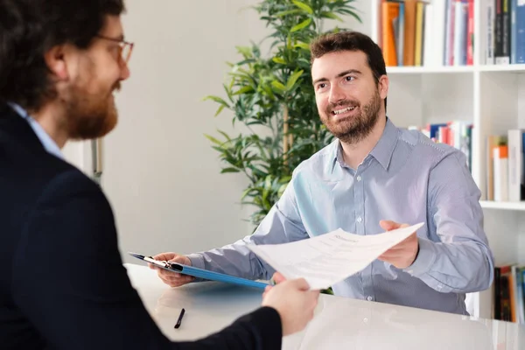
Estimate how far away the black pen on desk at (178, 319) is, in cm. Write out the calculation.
Opposite edges: (184, 308), (175, 328)
Actual span ≈ 4.5 cm
Span in the image = √((184 - 175)² + (328 - 308)²) = 22 px
Focal length ≈ 680 px
Depth = focal length × actual span / span in the image = 680 × 4.5 / 22 = 139.1 cm
